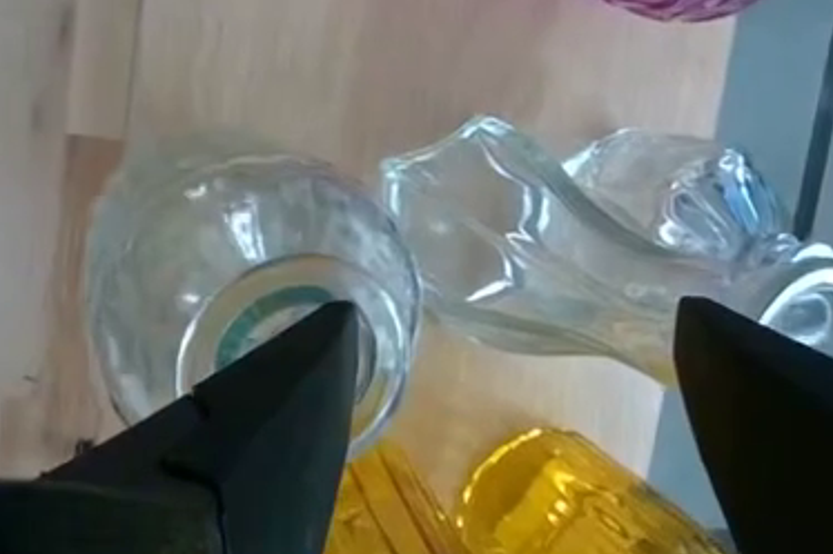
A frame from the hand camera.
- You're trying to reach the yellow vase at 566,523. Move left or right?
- Right
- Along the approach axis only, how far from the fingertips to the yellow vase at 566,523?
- 7.8 cm
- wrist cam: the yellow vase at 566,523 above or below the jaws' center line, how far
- Down 11.4 cm
